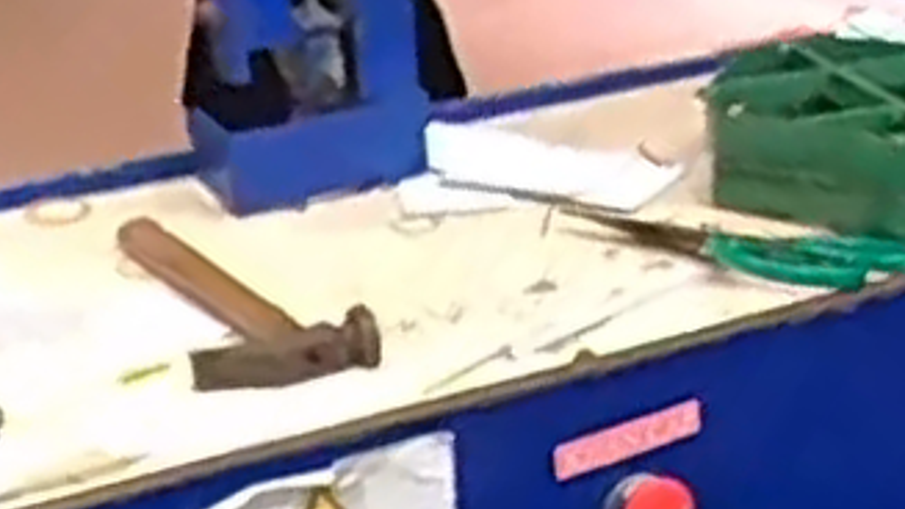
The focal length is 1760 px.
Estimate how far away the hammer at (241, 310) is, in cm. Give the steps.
Edge pixels: (116, 242), (382, 351)
Real span parallel to the image plane ~ 15.2 cm
Span in the image = sqrt((382 - 116)**2 + (351 - 242)**2) = 287 px
Distance = focal length * real span / span in the image = 1760 * 15.2 / 287 = 93.2 cm
